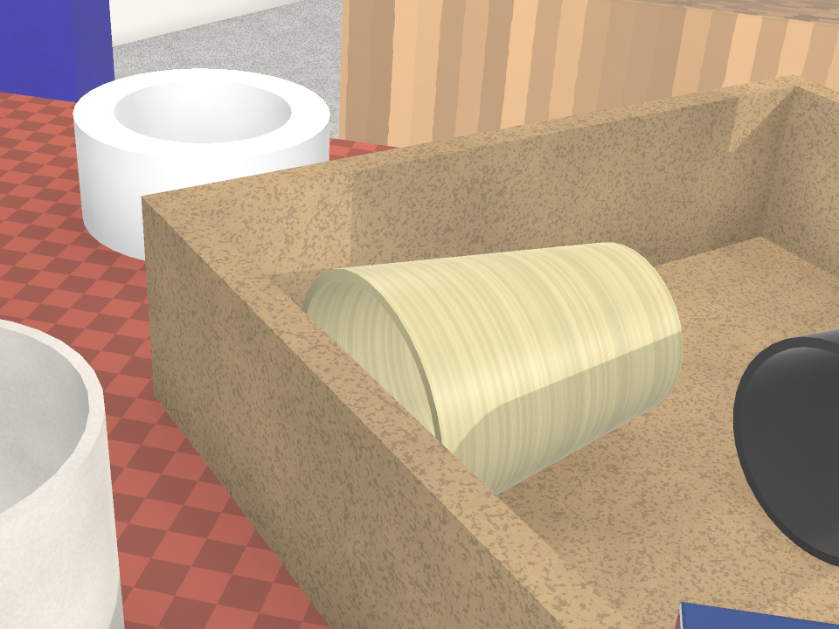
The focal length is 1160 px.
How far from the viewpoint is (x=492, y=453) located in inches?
12.16

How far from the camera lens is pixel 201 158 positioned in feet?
1.505

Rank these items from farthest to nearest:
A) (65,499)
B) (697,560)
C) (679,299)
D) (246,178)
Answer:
(679,299)
(246,178)
(697,560)
(65,499)

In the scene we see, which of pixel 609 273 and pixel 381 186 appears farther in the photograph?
pixel 381 186

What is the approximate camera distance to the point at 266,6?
12.936ft

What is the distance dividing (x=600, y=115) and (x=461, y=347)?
0.593 feet

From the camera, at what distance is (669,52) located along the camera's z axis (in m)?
1.688

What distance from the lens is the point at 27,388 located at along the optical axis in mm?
263

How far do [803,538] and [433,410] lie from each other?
13.0 centimetres

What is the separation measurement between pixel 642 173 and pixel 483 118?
4.427ft

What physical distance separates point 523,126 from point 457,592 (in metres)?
0.231

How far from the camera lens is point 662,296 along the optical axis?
13.77 inches

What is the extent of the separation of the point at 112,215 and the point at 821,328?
0.957 ft

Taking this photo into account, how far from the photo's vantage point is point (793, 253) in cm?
52.0

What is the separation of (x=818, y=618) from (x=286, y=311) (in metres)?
0.170

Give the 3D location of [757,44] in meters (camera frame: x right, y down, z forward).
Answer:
(0.481, -0.385, 1.657)

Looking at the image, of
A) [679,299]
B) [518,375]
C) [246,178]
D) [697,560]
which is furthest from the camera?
[679,299]

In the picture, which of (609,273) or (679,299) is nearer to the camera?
(609,273)

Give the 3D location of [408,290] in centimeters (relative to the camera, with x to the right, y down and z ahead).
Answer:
(-0.3, -0.6, 30.9)

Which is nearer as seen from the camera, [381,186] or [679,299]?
[381,186]

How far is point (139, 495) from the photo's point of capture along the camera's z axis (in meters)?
0.355

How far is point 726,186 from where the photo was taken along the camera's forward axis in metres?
0.503

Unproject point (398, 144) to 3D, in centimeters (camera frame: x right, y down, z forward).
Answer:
(-3.4, -27.0, 184.7)
